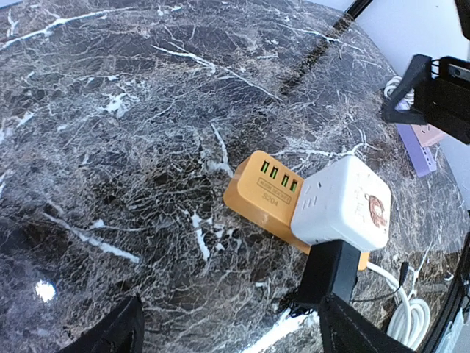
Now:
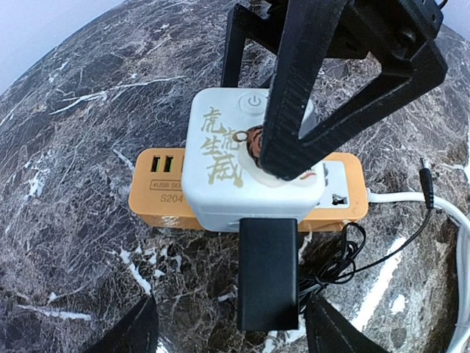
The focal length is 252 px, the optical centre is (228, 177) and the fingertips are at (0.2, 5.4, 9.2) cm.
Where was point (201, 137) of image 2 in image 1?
[354, 186]
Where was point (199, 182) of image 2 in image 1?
[349, 211]
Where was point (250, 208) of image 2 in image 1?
[356, 236]
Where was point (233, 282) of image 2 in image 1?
[269, 276]
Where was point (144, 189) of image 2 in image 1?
[252, 181]
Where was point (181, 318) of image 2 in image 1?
[224, 288]
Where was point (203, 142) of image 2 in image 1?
[355, 189]
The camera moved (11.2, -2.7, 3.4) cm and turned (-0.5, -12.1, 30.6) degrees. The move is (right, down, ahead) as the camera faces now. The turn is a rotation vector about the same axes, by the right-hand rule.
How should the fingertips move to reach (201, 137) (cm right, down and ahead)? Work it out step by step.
Same point in image 1: (354, 186)
Lens distortion: significant, but it mostly cancels in the depth
Corrected for the turn = (354, 186) rotated by (0.5, 12.1, -30.6) degrees = (411, 95)
Parallax in x = 411 - 201 = 210 px
Pixels from centre = 411 - 228 = 183 px
Depth = (focal length * move right - pixels from centre * move ahead) / parallax = (252 * 11.2 - 183 * 3.4) / 210 = (2822.4 - 622.2) / 210 = 2200.2 / 210 = 10.5 cm
Right of the camera = (x - centre x) * depth / focal length = (201 - 228) * 10.5 / 252 = -1.1 cm
Down from the camera = (y - centre y) * depth / focal length = (137 - 177) * 10.5 / 252 = -1.7 cm
Offset = (right, down, depth) - fingertips = (-1.1, -1.7, 10.5) - (0.2, 5.4, 9.2) = (-1.3, -7.1, 1.3) cm
Between the fingers? no
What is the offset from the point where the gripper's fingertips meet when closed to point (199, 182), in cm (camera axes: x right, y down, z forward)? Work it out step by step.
Same point in image 1: (349, 211)
Lens distortion: significant, but it mostly cancels in the depth
Corrected for the turn = (349, 211) rotated by (0.5, 12.1, -30.6) degrees = (421, 123)
Parallax in x = 421 - 199 = 222 px
Pixels from centre = 421 - 228 = 193 px
Depth = (focal length * move right - pixels from centre * move ahead) / parallax = (252 * 11.2 - 193 * 3.4) / 222 = (2822.4 - 656.2) / 222 = 2166.2 / 222 = 9.8 cm
Right of the camera = (x - centre x) * depth / focal length = (199 - 228) * 9.8 / 252 = -1.1 cm
Down from the camera = (y - centre y) * depth / focal length = (182 - 177) * 9.8 / 252 = 0.2 cm
Offset = (right, down, depth) - fingertips = (-1.1, 0.2, 9.8) - (0.2, 5.4, 9.2) = (-1.3, -5.2, 0.6) cm
Between the fingers? no
